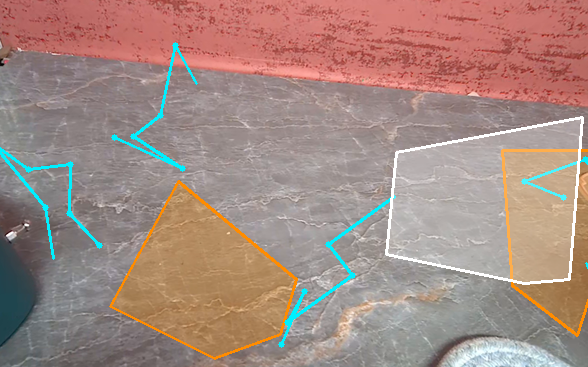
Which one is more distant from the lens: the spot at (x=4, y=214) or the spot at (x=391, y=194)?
spot at (x=391, y=194)
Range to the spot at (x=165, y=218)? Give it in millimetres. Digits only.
251
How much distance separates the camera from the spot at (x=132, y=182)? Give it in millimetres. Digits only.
269
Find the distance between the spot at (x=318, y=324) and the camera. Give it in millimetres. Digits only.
217
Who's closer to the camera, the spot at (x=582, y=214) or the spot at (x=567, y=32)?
spot at (x=582, y=214)
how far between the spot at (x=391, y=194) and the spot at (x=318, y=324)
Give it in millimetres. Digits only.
129
